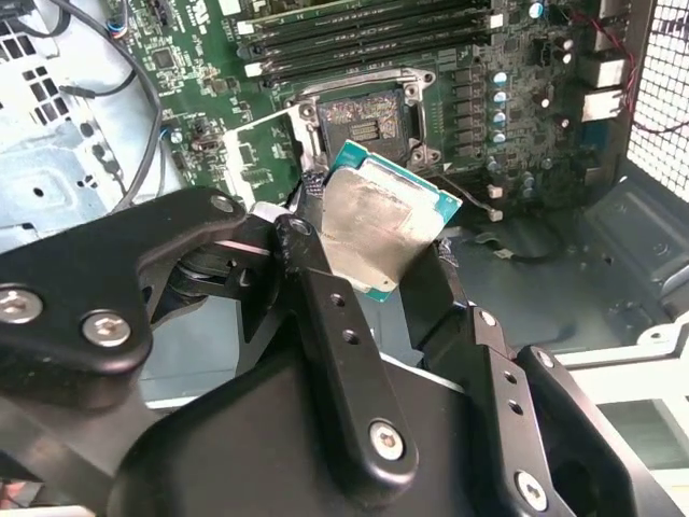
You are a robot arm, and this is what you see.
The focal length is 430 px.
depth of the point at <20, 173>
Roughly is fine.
24 cm.

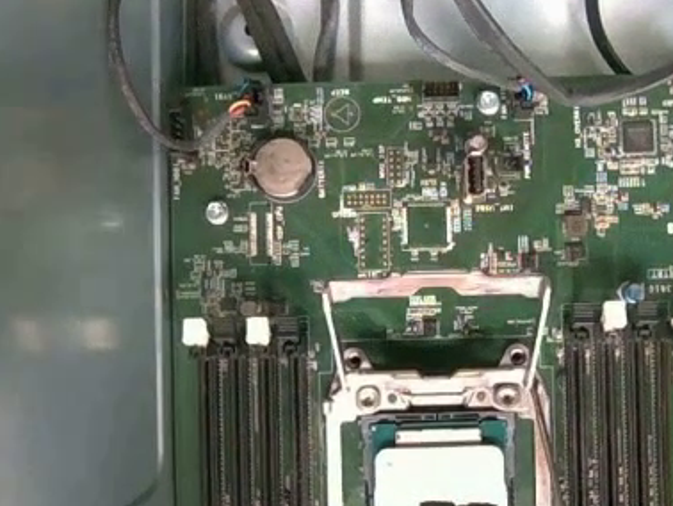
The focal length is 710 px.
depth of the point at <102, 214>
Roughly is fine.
21 cm.

